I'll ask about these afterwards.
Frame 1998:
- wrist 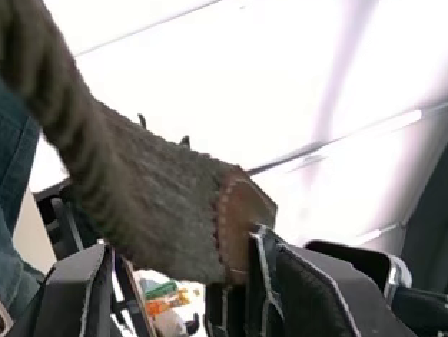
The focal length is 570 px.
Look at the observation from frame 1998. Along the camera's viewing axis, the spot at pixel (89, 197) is 76 mm out.
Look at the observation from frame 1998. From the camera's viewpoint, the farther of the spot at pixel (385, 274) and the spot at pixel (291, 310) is the spot at pixel (385, 274).
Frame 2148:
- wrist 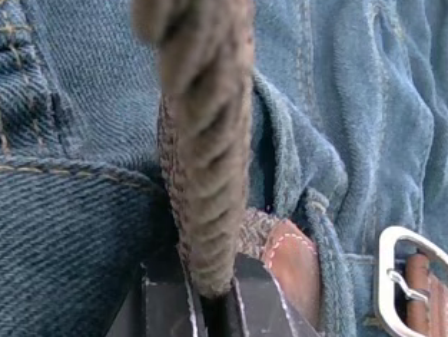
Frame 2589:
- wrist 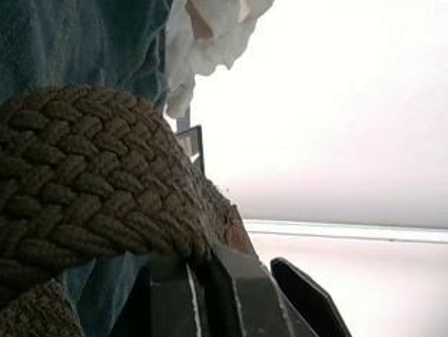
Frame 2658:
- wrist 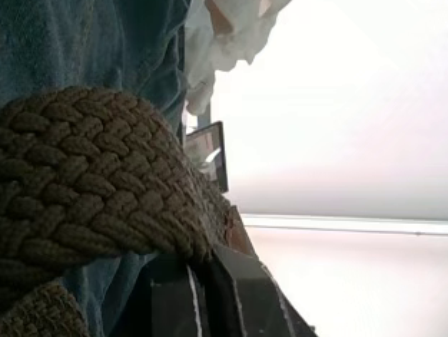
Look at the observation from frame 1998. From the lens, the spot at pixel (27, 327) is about 69 mm away.
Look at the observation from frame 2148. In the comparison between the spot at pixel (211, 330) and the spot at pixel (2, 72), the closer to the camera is the spot at pixel (211, 330).
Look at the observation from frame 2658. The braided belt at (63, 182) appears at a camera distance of 75 mm.
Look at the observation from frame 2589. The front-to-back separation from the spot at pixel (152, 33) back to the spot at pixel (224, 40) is 333 mm.
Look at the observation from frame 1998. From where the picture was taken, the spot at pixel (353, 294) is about 77 mm away.
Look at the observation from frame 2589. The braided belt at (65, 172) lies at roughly 78 mm from the camera.
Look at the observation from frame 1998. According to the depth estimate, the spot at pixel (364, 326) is 72 mm from the camera.
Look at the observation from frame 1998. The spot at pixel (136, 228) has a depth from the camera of 84 mm.
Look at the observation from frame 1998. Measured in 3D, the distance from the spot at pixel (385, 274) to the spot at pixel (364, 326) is 153 mm.
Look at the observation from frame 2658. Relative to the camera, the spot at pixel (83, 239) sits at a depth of 71 mm.
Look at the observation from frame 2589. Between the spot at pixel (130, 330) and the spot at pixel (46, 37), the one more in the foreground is the spot at pixel (130, 330).
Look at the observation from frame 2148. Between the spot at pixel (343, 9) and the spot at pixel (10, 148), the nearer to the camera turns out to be the spot at pixel (10, 148).
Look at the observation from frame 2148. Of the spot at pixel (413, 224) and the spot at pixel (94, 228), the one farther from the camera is the spot at pixel (413, 224).
